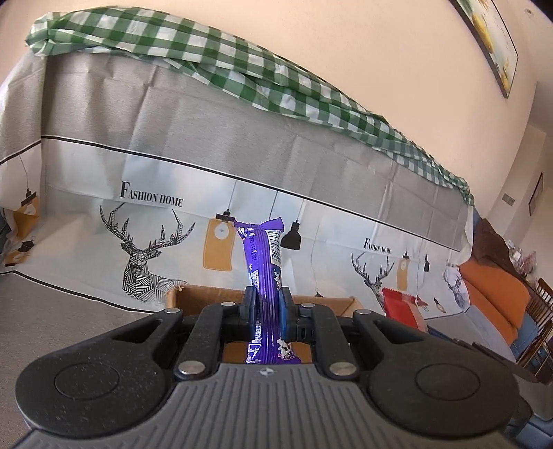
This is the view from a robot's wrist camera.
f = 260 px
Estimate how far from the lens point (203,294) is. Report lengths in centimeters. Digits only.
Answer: 26.7
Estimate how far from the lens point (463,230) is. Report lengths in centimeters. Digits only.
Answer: 100.5
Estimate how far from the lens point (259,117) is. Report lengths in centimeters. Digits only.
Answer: 47.2
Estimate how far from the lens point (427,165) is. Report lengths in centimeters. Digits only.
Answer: 74.0
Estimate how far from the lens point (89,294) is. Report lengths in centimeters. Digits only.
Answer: 30.4
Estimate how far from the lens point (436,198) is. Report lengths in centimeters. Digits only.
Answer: 81.5
